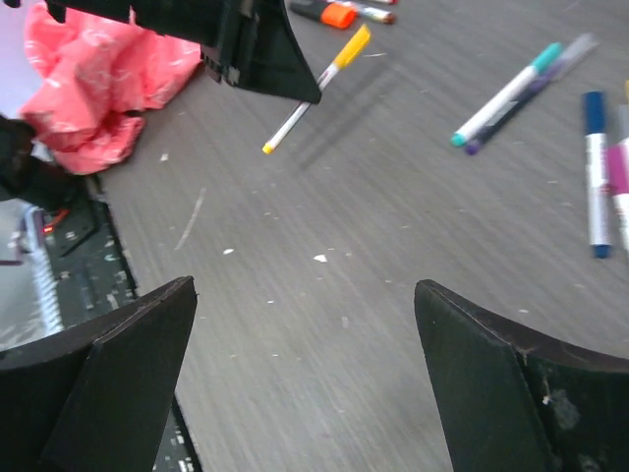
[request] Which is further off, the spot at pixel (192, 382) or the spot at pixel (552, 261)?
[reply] the spot at pixel (192, 382)
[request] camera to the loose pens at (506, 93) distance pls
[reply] 0.340 m
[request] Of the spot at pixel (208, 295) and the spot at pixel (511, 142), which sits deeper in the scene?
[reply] the spot at pixel (208, 295)
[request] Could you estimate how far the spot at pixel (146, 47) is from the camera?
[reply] 0.528 m
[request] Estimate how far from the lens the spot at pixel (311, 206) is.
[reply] 0.388 m
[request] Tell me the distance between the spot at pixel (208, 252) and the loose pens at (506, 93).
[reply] 0.328 m
